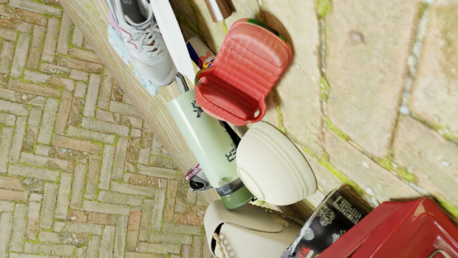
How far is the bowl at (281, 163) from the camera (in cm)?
54.2
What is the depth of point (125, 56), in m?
0.78
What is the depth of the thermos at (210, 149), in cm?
60.4
